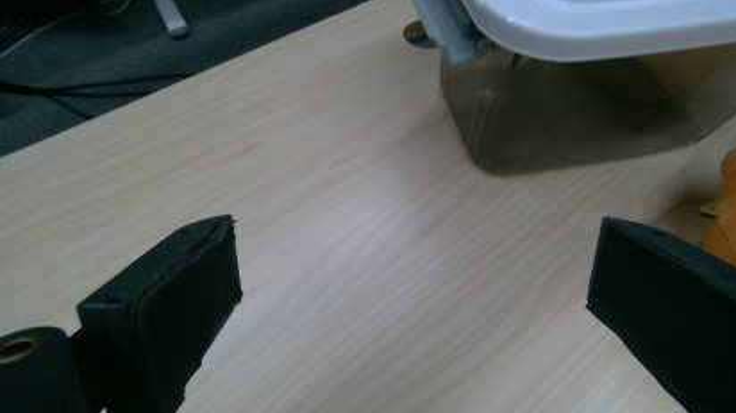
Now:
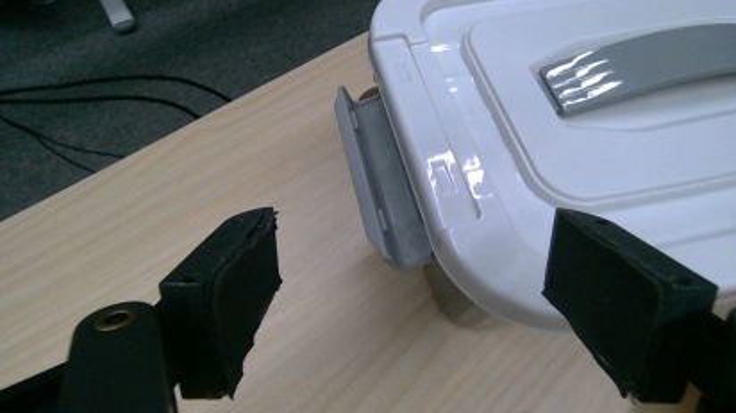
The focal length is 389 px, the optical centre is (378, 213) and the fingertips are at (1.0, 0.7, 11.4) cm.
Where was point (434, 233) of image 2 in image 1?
[476, 8]
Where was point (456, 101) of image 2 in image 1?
out of view
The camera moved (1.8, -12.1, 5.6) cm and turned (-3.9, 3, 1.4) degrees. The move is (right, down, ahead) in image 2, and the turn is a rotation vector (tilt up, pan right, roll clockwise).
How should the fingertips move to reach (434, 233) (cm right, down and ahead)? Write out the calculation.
In image 1: (476, 8)
Lens distortion: small
With the camera's turn undone = (476, 8) rotated by (3.9, -3, -1.4) degrees = (453, -27)
Shift in y = -27 - 233 = -260 px
Pixels from centre = -27 - 213 = -240 px
Depth = (focal length * move down - pixels from centre * move ahead) / shift = (389 * (-12.1) - (-240) * 5.6) / (-260) = (-4706.9 - (-1344)) / (-260) = -3362.9 / (-260) = 12.9 cm
Right of the camera = (x - centre x) * depth / focal length = (434 - 378) * 12.9 / 389 = 1.9 cm
Down from the camera = (y - centre y) * depth / focal length = (233 - 213) * 12.9 / 389 = 0.7 cm
From the fingertips = (right, down, depth) - fingertips = (1.9, 0.7, 12.9) - (1.0, 0.7, 11.4) = (0.9, 0.0, 1.5) cm
Would closing now pinch that exact spot? no
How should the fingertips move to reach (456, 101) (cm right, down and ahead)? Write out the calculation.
In image 1: out of view, so can't triangulate
Depth ~ 15.9 cm
Right of the camera = (x - centre x) * depth / focal length = (456 - 378) * 15.9 / 389 = 3.2 cm
Down from the camera = (y - centre y) * depth / focal length = (101 - 213) * 15.9 / 389 = -4.6 cm
From the fingertips = (right, down, depth) - fingertips = (3.2, -4.6, 15.9) - (1.0, 0.7, 11.4) = (2.2, -5.3, 4.5) cm
Would closing now pinch that exact spot? no
